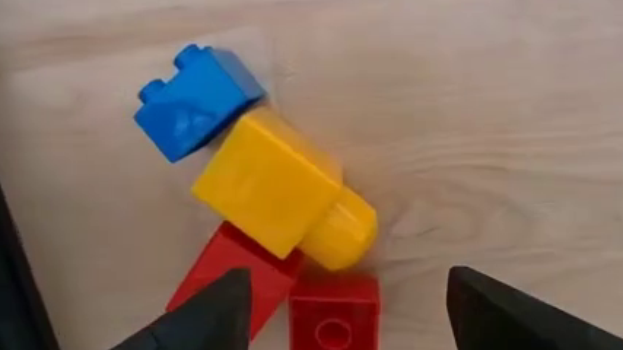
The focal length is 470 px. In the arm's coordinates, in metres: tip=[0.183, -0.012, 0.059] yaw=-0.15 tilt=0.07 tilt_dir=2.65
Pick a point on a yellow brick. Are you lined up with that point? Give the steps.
Yellow brick: at (276, 185)
Going straight down, the gripper lands at: (343, 223)
Error right in the picture ≈ -0.021 m
Error up in the picture ≈ 0.013 m
Picture right, in the arm's axes = (cos(yaw), sin(yaw)) = (cos(-0.15), sin(-0.15)) = (0.989, -0.149)
Picture up, in the arm's axes = (-sin(yaw), cos(yaw)) = (0.149, 0.989)
Move = error right × picture right + error up × picture up = -0.021 × (0.989, -0.149) + 0.013 × (0.149, 0.989) = (-0.019, 0.016) m
New position = tip + move = (0.183, -0.012) + (-0.019, 0.016) = (0.164, 0.004) m
Length of the move = √((-0.019)² + 0.016²) = 0.025 m
Lined up (within 0.02 m)? 0.025 ≥ 0.02, so no
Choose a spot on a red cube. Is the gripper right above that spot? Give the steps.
Red cube: at (334, 324)
Going straight down, the gripper lands at: (343, 223)
Error right in the picture ≈ -0.002 m
Error up in the picture ≈ -0.042 m
Picture right, in the arm's axes = (cos(yaw), sin(yaw)) = (cos(-0.15), sin(-0.15)) = (0.989, -0.149)
Picture up, in the arm's axes = (-sin(yaw), cos(yaw)) = (0.149, 0.989)
Move = error right × picture right + error up × picture up = -0.002 × (0.989, -0.149) + (-0.042) × (0.149, 0.989) = (-0.008, -0.041) m
New position = tip + move = (0.183, -0.012) + (-0.008, -0.041) = (0.175, -0.053) m
Length of the move = √((-0.008)² + (-0.041)²) = 0.042 m
Lined up (within 0.02 m)? 0.042 ≥ 0.02, so no
